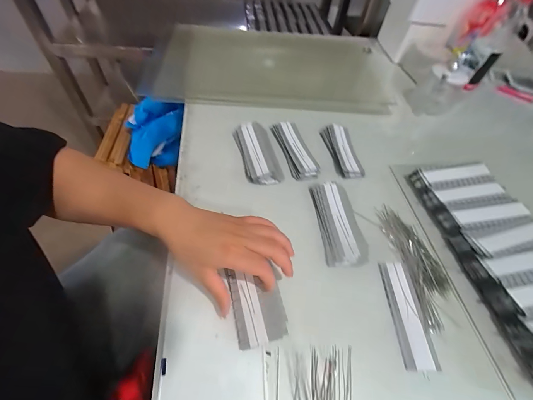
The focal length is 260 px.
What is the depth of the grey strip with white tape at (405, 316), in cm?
32.3
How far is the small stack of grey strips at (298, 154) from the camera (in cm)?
47.2
